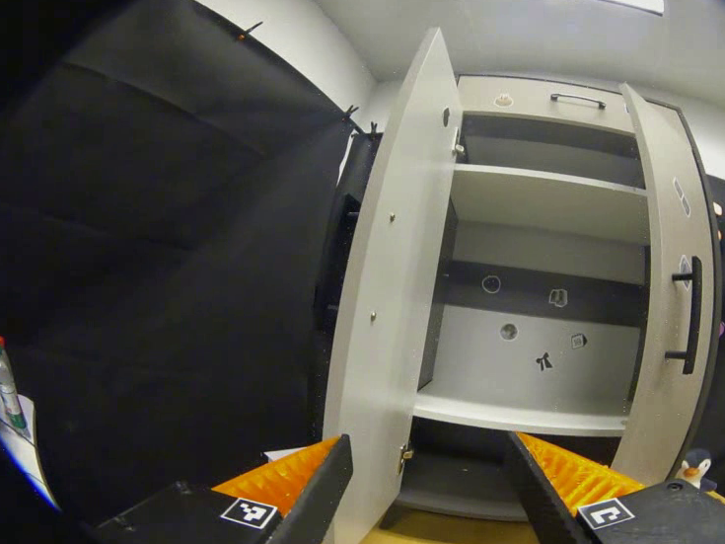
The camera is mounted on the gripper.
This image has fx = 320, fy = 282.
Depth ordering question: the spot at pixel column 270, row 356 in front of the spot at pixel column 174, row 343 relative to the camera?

No.

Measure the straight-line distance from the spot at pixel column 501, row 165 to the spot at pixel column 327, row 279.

Approximately 740 mm.

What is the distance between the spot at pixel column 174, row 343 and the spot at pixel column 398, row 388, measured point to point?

Approximately 633 mm.

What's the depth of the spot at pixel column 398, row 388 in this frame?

Approximately 324 mm.

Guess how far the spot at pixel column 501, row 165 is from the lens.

Approximately 656 mm.

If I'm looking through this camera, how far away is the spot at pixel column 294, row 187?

Approximately 1025 mm.

